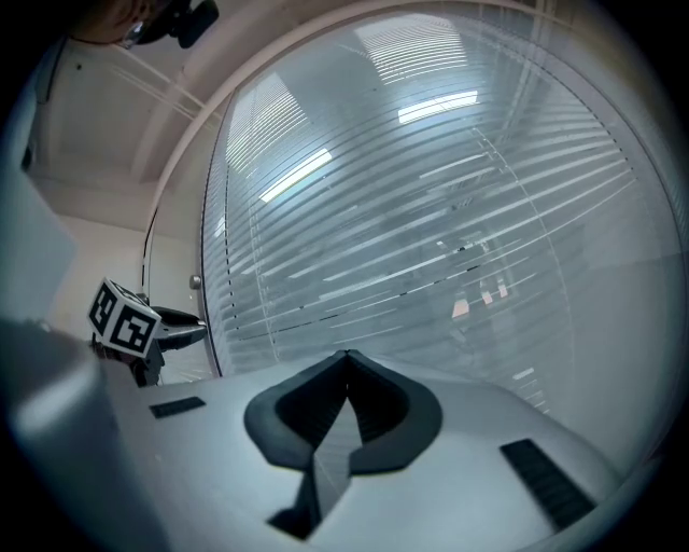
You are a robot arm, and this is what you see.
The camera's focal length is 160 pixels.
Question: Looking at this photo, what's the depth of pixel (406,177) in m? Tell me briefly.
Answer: Approximately 0.155 m.

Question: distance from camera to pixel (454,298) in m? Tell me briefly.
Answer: About 0.130 m from the camera.

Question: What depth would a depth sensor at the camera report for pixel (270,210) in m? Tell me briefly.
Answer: It's 0.224 m away.

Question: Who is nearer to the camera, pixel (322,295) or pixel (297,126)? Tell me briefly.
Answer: Pixel (322,295) is nearer.

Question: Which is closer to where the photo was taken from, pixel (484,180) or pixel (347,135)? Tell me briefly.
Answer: Pixel (484,180) is the nearer one.

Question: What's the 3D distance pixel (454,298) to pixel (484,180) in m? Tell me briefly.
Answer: Best guess: 0.126 m.

